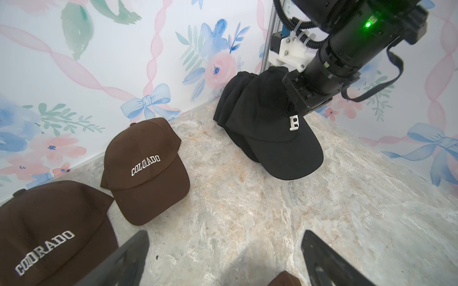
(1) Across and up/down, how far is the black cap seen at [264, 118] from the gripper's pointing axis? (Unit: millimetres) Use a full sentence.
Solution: The sideways and vertical offset from the gripper's axis to the black cap seen at [264, 118] is 92mm right and 30mm down.
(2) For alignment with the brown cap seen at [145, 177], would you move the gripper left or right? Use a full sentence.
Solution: In the photo, the brown cap seen at [145, 177] is found to the left of the gripper.
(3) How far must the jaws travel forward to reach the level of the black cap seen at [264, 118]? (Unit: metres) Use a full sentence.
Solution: In the gripper's forward direction, the gap from the tips to the black cap seen at [264, 118] measures 0.300m.
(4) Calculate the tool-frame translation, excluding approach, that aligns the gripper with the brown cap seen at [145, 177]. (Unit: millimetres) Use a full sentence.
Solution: In the end effector's frame, pointing the fingers straight at the brown cap seen at [145, 177] calls for a shift of 175mm left and 129mm down.
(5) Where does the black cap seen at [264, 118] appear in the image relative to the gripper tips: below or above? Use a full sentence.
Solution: The black cap seen at [264, 118] appears above the gripper tips in the image.
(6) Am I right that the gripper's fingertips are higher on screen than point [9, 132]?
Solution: No.
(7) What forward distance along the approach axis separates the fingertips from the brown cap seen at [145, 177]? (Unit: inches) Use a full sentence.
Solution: In the pointing direction, the distance still to close between the jaws and the brown cap seen at [145, 177] is 8.7in.
